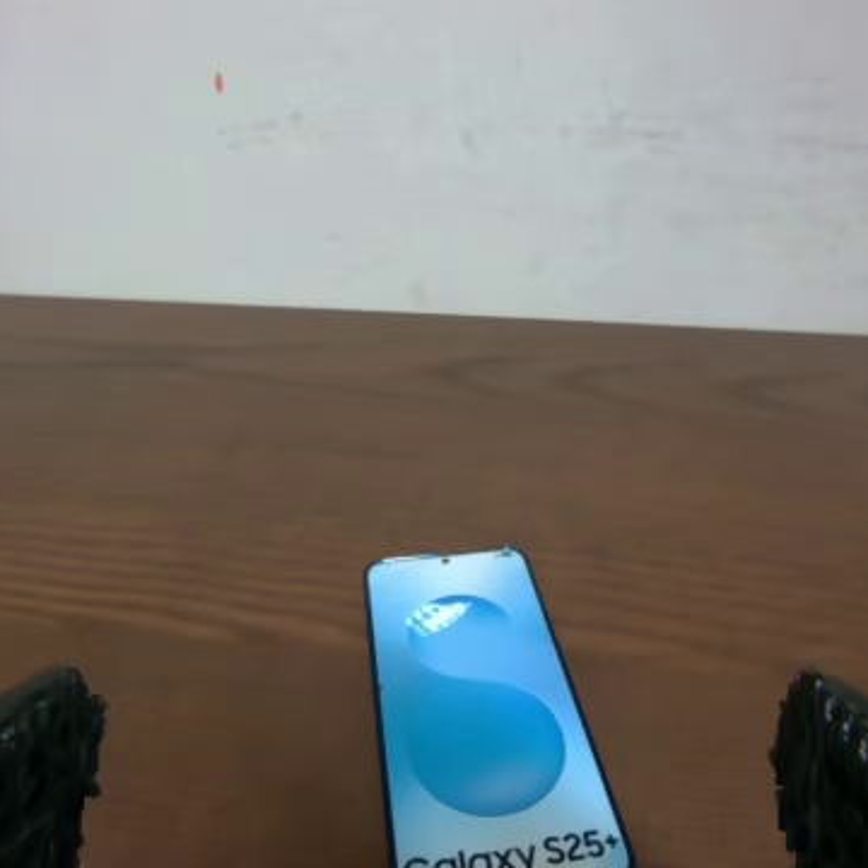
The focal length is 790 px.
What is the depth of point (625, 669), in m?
0.318
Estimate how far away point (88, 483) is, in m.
0.417
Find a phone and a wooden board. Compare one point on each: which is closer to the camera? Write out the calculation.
Phone: at (500, 804), depth ≈ 25.6 cm
Wooden board: at (8, 483), depth ≈ 41.6 cm
Compare the depths: 25.6 < 41.6
Closer: phone
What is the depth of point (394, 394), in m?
0.507
